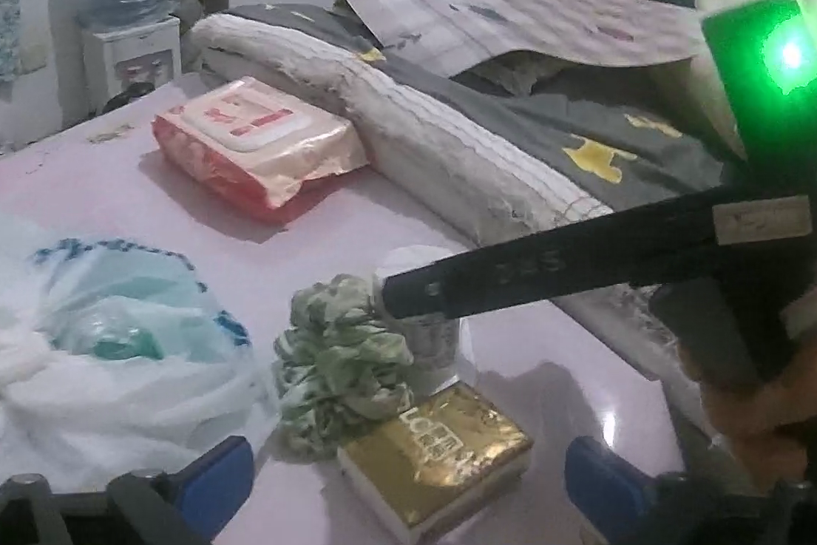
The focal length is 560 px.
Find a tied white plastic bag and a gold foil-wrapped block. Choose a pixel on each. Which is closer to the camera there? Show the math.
Tied white plastic bag: pixel (16, 349), depth ≈ 16.7 cm
Gold foil-wrapped block: pixel (435, 463), depth ≈ 23.2 cm
Compare the depths: 16.7 < 23.2
Closer to the camera: tied white plastic bag
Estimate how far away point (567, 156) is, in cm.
41.9
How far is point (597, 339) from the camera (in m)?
0.34
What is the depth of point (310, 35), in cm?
50.1
